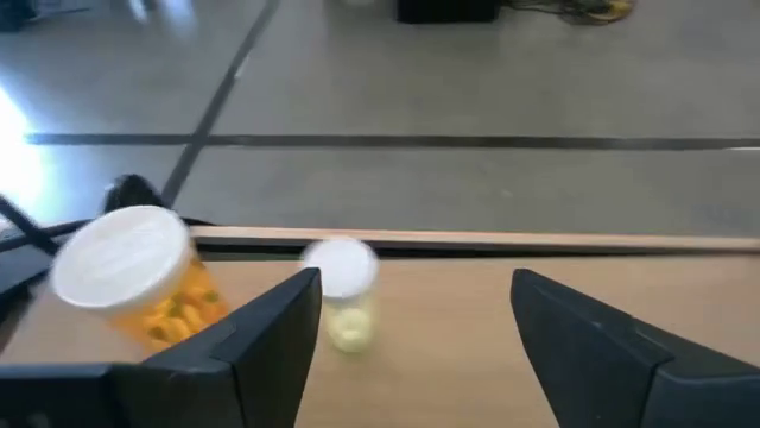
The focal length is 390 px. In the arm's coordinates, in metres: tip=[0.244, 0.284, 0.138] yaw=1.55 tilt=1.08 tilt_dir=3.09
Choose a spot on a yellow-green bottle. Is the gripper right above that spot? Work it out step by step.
Yellow-green bottle: at (342, 289)
Going straight down, the gripper lands at: (395, 386)
Error right in the picture ≈ -0.023 m
Error up in the picture ≈ 0.014 m
Picture right, in the arm's axes = (cos(yaw), sin(yaw)) = (cos(1.55), sin(1.55)) = (0.021, 1.000)
Picture up, in the arm's axes = (-sin(yaw), cos(yaw)) = (-1.000, 0.021)
Move = error right × picture right + error up × picture up = -0.023 × (0.021, 1.000) + 0.014 × (-1.000, 0.021) = (-0.014, -0.023) m
Goal = tip + move = (0.244, 0.284) + (-0.014, -0.023) = (0.230, 0.261) m
Distance to move = √((-0.014)² + (-0.023)²) = 0.027 m
Lined up (within 0.02 m)? 0.027 ≥ 0.02, so no
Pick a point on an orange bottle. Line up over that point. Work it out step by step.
Orange bottle: at (140, 276)
Going straight down, the gripper lands at: (395, 386)
Error right in the picture ≈ -0.092 m
Error up in the picture ≈ 0.013 m
Picture right, in the arm's axes = (cos(yaw), sin(yaw)) = (cos(1.55), sin(1.55)) = (0.021, 1.000)
Picture up, in the arm's axes = (-sin(yaw), cos(yaw)) = (-1.000, 0.021)
Move = error right × picture right + error up × picture up = -0.092 × (0.021, 1.000) + 0.013 × (-1.000, 0.021) = (-0.015, -0.092) m
Goal = tip + move = (0.244, 0.284) + (-0.015, -0.092) = (0.229, 0.192) m
Distance to move = √((-0.015)² + (-0.092)²) = 0.093 m
Lined up already (within 0.02 m)? 0.093 ≥ 0.02, so no
